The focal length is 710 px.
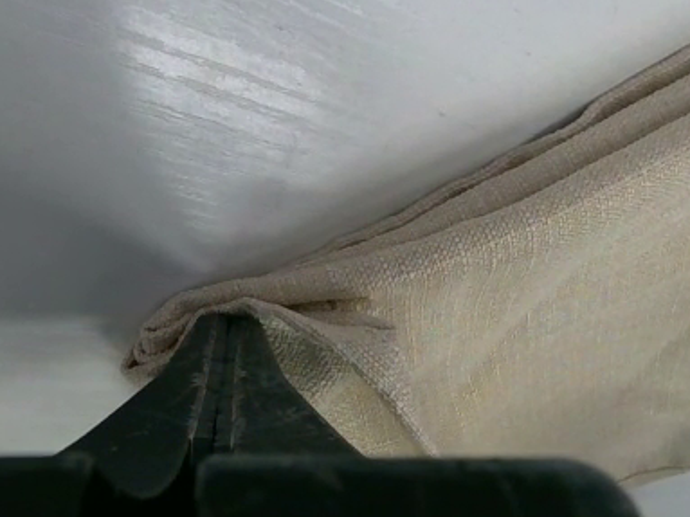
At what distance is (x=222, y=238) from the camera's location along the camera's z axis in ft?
0.450

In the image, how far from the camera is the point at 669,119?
6.49 inches

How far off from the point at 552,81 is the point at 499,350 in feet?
0.279

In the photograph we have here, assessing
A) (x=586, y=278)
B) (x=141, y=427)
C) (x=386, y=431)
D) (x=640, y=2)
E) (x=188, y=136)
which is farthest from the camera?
(x=586, y=278)

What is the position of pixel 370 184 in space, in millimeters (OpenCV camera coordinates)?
(5, -15, 146)

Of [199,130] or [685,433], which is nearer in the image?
[199,130]

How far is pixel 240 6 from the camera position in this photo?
0.107m

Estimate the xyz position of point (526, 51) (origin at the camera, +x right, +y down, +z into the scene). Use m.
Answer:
(0.035, -0.040, 0.141)

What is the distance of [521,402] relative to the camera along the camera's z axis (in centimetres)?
24.4

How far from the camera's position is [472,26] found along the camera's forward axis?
5.15 inches

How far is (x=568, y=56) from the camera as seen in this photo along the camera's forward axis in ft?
0.484

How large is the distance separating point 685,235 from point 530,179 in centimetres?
7.4

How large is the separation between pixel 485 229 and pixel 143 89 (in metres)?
0.081

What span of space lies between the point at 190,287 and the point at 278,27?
5.7 cm

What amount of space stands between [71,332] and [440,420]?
0.121 m

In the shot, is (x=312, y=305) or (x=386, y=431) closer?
(x=312, y=305)

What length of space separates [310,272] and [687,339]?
17.2cm

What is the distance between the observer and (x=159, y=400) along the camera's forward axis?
0.094 meters

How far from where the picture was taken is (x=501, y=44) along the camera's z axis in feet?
0.449

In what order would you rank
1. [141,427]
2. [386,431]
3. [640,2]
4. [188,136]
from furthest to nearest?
1. [386,431]
2. [640,2]
3. [188,136]
4. [141,427]

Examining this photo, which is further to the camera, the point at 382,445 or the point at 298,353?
the point at 382,445

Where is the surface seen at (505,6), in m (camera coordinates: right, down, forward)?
(0.029, -0.046, 0.131)

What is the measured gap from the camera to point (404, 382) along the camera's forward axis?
165mm
